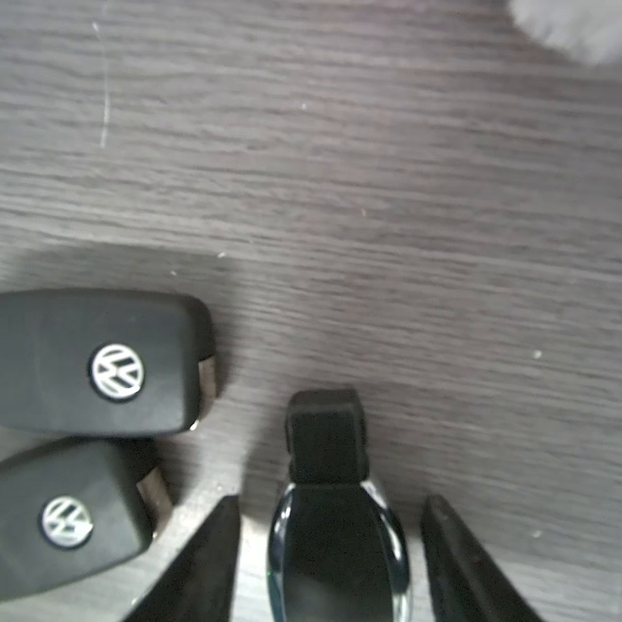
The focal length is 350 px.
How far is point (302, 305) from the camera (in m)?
0.094
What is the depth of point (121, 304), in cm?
8.3
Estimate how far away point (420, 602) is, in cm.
10.0
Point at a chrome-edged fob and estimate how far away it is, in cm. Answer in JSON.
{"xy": [337, 553], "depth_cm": 7.8}
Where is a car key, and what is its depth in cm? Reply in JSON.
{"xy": [74, 361], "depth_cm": 8.4}
